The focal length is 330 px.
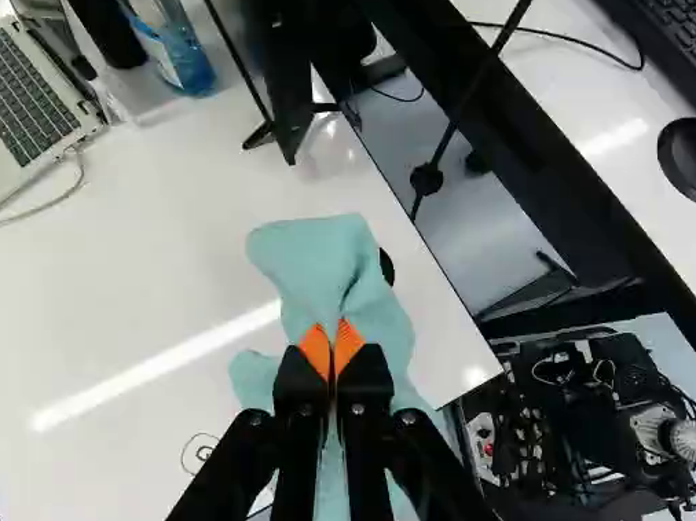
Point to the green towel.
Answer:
(314, 260)

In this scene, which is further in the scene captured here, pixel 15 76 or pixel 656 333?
pixel 656 333

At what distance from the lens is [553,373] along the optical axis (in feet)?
3.18

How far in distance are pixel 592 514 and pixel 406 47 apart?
4.095 ft

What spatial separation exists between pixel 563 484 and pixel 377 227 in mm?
960

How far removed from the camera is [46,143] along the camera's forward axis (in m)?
0.45

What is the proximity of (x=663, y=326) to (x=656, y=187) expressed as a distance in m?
1.33

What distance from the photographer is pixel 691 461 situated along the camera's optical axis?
0.66m

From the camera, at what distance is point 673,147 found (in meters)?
0.30

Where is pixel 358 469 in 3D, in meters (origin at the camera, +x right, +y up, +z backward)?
(0.003, -0.066, -0.101)

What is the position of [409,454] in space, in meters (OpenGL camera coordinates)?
(0.021, -0.068, -0.112)

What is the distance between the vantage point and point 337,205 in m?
0.45

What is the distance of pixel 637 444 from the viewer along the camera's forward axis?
74.4cm

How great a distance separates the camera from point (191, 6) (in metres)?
0.54

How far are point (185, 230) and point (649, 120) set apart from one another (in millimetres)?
511

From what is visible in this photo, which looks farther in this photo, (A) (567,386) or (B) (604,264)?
(A) (567,386)

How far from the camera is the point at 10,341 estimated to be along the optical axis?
0.38m

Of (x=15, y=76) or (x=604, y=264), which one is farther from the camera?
(x=15, y=76)
